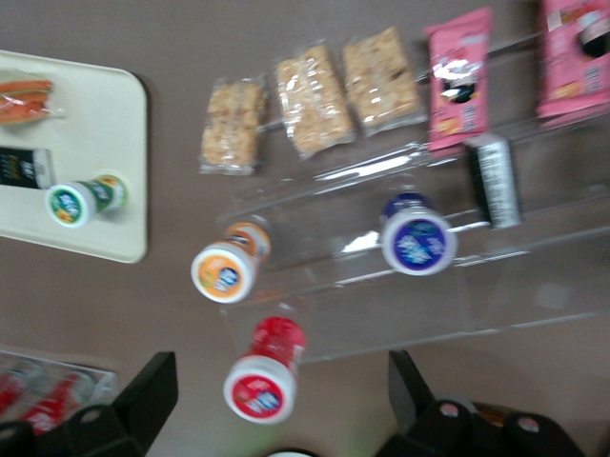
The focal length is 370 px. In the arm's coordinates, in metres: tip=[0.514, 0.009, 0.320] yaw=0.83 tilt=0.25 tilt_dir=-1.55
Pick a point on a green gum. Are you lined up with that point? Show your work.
Green gum: at (82, 202)
Spot straight below the gripper: (350, 194)
Offset right in the picture ≈ -0.312 m
Offset up in the picture ≈ 0.003 m
Picture right, in the arm's axes = (cos(yaw), sin(yaw)) = (cos(0.83), sin(0.83)) = (0.675, 0.738)
Picture up, in the arm's axes = (-sin(yaw), cos(yaw)) = (-0.738, 0.675)
Move = offset right × picture right + offset up × picture up = -0.312 × (0.675, 0.738) + 0.003 × (-0.738, 0.675) = (-0.213, -0.228) m
New position = tip + move = (0.514, 0.009) + (-0.213, -0.228) = (0.301, -0.219) m
Distance to move = √((-0.213)² + (-0.228)²) = 0.312 m
Lined up (within 0.02 m)? 0.312 ≥ 0.02, so no
